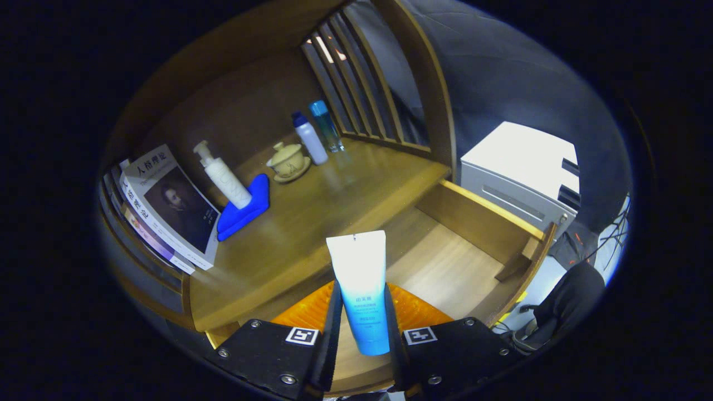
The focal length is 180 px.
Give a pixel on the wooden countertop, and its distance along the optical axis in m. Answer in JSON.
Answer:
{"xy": [312, 206], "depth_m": 0.266}

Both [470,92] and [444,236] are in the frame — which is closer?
[444,236]

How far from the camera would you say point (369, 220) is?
209mm

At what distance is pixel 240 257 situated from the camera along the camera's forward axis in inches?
8.93

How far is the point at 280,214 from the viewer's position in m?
0.279

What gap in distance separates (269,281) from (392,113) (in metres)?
0.315

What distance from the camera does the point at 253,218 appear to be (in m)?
0.293

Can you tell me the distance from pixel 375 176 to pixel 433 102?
150 millimetres

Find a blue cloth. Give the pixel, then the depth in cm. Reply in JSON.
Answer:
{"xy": [245, 209], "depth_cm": 29.0}

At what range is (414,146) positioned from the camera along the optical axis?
0.877 ft

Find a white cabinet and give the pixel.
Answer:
(523, 167)

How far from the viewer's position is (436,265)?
0.249m

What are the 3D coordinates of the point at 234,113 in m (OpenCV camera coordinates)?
(-0.298, -0.251, 0.288)

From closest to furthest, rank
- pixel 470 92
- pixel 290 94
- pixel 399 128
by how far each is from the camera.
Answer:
1. pixel 399 128
2. pixel 290 94
3. pixel 470 92

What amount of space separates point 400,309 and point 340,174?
0.882ft

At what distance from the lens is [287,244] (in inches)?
8.63

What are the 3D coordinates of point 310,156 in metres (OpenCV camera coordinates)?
(-0.111, -0.125, 0.365)

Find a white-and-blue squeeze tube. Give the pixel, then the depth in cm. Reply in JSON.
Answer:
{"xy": [361, 279], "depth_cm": 12.0}

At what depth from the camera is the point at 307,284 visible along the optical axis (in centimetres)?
17.6

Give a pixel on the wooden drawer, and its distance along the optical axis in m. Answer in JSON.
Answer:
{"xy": [479, 228], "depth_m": 0.221}

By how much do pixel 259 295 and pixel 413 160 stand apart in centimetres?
30.7

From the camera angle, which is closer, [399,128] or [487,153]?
[399,128]

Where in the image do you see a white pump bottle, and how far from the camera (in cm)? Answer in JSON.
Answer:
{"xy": [223, 175], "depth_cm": 27.0}
